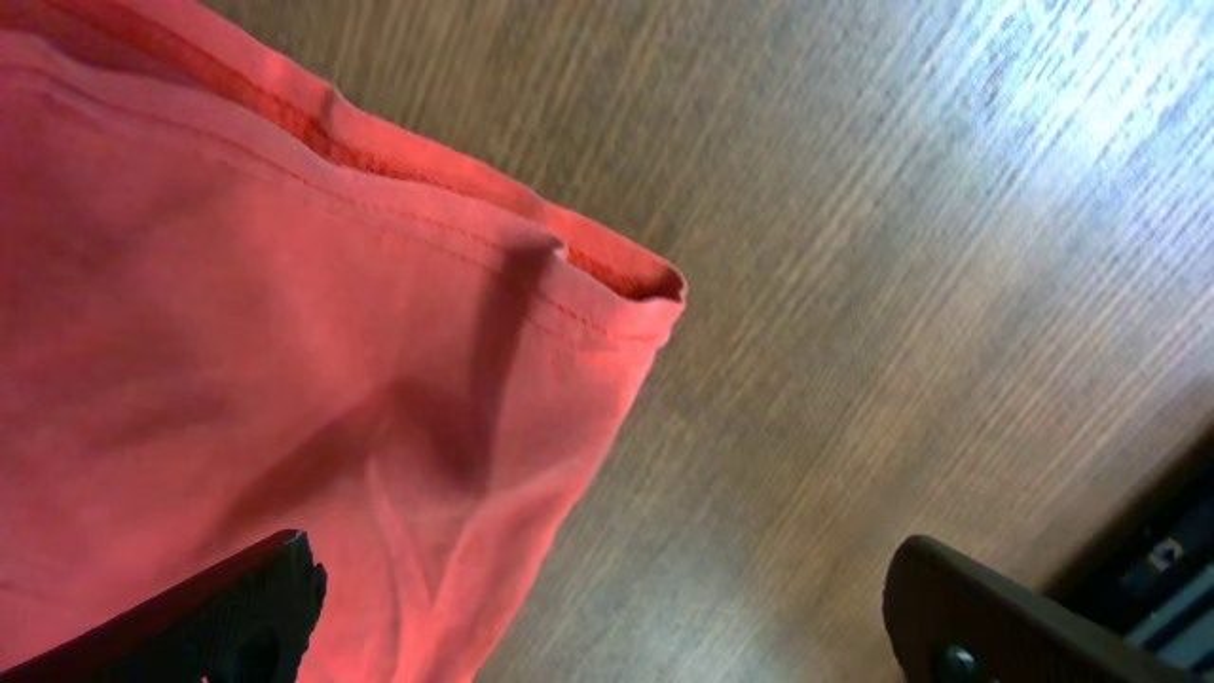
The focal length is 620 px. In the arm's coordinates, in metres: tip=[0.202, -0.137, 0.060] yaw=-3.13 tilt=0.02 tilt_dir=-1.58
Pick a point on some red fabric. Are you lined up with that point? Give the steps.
Red fabric: pixel (331, 340)
Where the gripper would land: (602, 376)
Error right in the picture ≈ -0.068 m
Error up in the picture ≈ 0.008 m
Picture right, in the arm's axes = (cos(yaw), sin(yaw)) = (cos(-3.13), sin(-3.13)) = (-1.000, -0.012)
Picture up, in the arm's axes = (-sin(yaw), cos(yaw)) = (0.012, -1.000)
Move = error right × picture right + error up × picture up = -0.068 × (-1.000, -0.012) + 0.008 × (0.012, -1.000) = (0.068, -0.007) m
New position = tip + move = (0.202, -0.137) + (0.068, -0.007) = (0.270, -0.144) m
Distance to move = √(0.068² + (-0.007)²) = 0.068 m
Lined up (within 0.02 m)? 0.068 ≥ 0.02, so no
